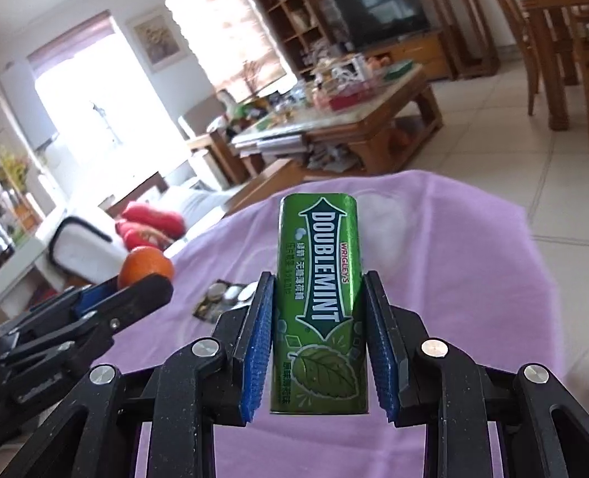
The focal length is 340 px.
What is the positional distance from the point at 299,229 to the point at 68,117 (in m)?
3.765

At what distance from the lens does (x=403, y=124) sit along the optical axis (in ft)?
7.111

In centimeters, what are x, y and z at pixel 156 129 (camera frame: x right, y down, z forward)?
(-151.6, -115.4, 340.8)

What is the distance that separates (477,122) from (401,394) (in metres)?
2.354

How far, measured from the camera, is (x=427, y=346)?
81 mm

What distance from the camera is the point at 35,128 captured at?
237.8 centimetres

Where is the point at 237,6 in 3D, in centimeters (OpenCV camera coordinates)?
(-78.6, -295.5, 366.4)

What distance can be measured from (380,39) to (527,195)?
2794 millimetres

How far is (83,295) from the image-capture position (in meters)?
0.201

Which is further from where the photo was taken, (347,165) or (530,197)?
(347,165)

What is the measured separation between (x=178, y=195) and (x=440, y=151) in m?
1.937

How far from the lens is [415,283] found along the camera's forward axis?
261 mm

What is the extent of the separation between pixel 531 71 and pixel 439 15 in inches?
57.16

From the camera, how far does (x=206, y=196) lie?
2.185 metres

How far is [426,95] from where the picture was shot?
2.061 metres

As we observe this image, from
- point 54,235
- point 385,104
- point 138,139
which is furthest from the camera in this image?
point 138,139

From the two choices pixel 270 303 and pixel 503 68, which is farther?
pixel 503 68

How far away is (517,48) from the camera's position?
93.30 inches

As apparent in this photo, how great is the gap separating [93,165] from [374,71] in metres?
2.834

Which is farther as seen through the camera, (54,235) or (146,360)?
(54,235)

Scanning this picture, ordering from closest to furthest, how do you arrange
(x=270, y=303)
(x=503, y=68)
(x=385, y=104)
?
(x=270, y=303) < (x=385, y=104) < (x=503, y=68)

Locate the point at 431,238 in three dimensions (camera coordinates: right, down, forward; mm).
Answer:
(123, 1, 294)

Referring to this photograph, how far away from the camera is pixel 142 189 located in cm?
289.0
